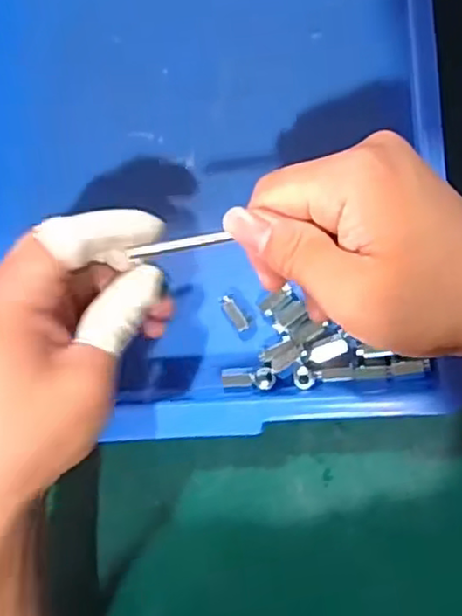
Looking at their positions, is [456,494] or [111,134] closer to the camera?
[456,494]

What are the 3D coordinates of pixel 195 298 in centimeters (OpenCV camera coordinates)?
(-1.8, -0.6, 38.2)

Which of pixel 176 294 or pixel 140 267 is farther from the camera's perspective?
pixel 176 294

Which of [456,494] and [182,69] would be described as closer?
[456,494]

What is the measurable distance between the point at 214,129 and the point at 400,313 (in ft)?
0.630

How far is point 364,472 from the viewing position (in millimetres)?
358

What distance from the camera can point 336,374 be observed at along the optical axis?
350 mm

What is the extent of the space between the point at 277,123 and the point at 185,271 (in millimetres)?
99

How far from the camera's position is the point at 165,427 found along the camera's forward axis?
340 mm

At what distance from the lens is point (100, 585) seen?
1.293ft

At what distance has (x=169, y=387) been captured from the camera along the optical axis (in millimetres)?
387

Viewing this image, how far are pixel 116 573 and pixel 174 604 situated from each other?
3.8 cm

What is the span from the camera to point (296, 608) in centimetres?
36.6

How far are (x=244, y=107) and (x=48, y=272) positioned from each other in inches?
6.05

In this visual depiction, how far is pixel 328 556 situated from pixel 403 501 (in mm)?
53

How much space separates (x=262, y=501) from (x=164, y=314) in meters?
0.122

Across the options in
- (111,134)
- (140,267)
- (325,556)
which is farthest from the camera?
(111,134)

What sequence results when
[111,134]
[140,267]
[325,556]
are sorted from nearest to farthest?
[140,267] → [325,556] → [111,134]

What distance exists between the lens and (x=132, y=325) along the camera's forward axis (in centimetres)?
31.5

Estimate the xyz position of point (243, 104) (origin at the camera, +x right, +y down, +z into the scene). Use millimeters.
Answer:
(9, -118, 379)

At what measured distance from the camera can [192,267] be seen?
15.05 inches

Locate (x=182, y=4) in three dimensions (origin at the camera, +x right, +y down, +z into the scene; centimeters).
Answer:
(-2.6, -18.2, 39.9)

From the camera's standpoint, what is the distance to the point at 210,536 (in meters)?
0.382
